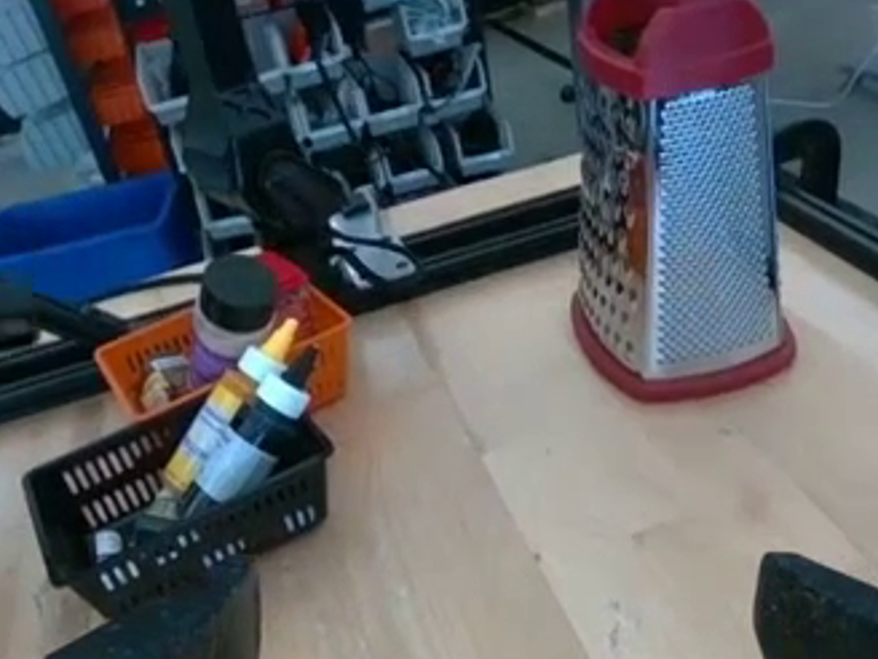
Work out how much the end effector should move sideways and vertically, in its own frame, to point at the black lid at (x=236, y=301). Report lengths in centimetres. The gripper should go 12 centimetres to the left and 5 centimetres down.
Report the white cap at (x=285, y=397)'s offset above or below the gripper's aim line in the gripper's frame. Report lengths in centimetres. The up/down move of the end effector in its own frame that lines it up with the white cap at (x=285, y=397) is 9 centimetres down.
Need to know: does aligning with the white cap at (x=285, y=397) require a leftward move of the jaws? Yes
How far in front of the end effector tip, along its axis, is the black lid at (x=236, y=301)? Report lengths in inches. Roughly 17 inches ahead of the tips.
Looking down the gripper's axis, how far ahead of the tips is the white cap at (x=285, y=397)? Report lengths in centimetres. That'd be 36 centimetres.
